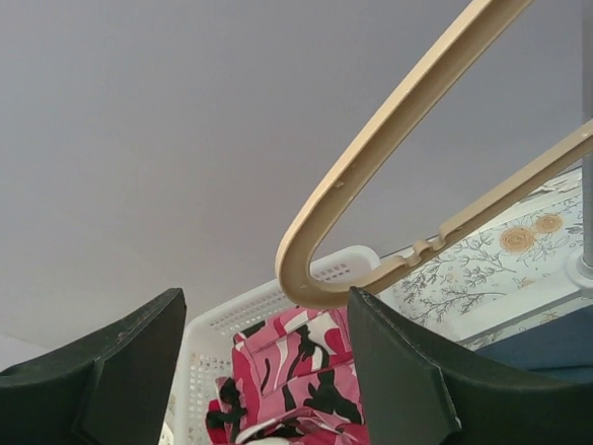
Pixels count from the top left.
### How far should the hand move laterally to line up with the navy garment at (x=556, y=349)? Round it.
Right 30 cm.

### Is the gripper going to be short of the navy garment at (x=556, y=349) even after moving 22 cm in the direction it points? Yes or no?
No.

